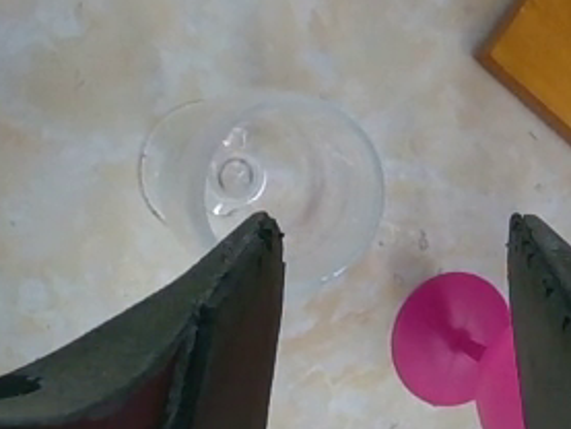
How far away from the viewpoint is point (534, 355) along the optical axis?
119 millimetres

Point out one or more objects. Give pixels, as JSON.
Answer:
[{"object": "clear glass", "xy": [262, 178]}]

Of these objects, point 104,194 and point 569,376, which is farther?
point 104,194

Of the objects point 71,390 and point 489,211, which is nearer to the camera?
point 71,390

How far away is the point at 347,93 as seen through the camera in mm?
426

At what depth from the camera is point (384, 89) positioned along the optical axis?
430mm

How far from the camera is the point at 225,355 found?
0.343 ft

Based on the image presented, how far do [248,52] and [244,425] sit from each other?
0.316 metres

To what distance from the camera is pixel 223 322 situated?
0.103m

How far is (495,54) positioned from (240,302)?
346 mm

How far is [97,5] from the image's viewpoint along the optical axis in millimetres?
395

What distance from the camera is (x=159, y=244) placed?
411mm

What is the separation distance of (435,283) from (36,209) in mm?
209

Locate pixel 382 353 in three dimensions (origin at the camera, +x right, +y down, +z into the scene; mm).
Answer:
(53, 75, 443)

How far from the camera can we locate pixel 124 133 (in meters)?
0.403

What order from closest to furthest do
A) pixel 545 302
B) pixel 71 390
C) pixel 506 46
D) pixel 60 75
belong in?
1. pixel 71 390
2. pixel 545 302
3. pixel 60 75
4. pixel 506 46

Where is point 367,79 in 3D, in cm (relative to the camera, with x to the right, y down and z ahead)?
(4.5, -7.3, 42.8)

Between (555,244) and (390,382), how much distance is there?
0.335 meters
